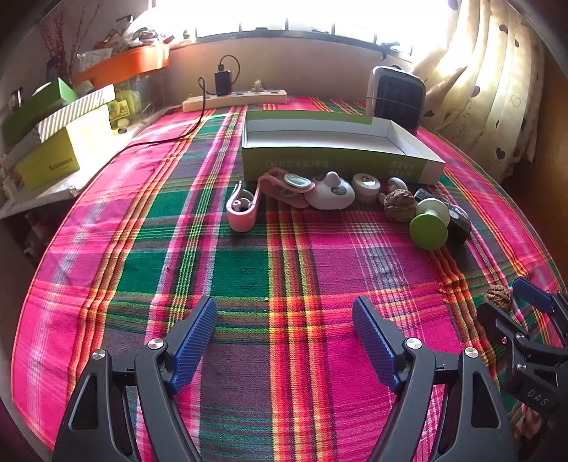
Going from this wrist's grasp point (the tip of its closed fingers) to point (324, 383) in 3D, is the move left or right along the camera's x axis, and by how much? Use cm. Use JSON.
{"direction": "right", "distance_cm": 2.1}

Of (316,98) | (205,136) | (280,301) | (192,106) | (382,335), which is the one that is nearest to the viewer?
(382,335)

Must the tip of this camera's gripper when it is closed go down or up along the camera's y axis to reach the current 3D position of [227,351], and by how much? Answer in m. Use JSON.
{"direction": "down", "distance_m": 0.024}

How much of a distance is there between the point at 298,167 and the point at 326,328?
0.142m

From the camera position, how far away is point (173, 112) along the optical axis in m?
0.437

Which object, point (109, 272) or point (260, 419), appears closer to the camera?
point (260, 419)

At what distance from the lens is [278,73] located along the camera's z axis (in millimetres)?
513

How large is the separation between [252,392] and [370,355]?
5.9 centimetres

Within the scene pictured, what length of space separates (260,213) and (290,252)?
0.153 ft

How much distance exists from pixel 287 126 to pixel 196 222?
0.214 meters

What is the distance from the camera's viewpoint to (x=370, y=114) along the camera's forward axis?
13.60 inches

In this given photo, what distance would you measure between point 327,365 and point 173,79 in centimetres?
77.2

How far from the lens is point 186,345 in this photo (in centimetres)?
7.2

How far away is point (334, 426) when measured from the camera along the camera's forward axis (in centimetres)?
7.7

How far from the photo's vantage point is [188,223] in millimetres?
167

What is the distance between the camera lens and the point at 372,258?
148mm

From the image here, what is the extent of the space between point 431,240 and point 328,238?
85 millimetres

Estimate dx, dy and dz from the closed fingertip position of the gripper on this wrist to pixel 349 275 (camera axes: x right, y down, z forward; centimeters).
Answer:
(4.3, -1.2, 0.8)

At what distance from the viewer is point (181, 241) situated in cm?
15.4

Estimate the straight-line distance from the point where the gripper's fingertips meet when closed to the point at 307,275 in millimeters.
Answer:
21

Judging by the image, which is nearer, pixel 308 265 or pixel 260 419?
pixel 260 419

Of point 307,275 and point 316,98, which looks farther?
point 316,98

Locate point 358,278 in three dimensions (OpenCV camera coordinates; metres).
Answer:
(0.049, 0.024, 0.137)

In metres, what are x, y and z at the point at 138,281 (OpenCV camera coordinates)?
(-0.102, 0.028, 0.127)

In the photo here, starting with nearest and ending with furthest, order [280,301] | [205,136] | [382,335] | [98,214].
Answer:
[382,335] → [280,301] → [98,214] → [205,136]

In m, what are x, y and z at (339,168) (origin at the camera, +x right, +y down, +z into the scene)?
(0.054, -0.071, 0.198)

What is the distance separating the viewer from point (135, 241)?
0.151 m
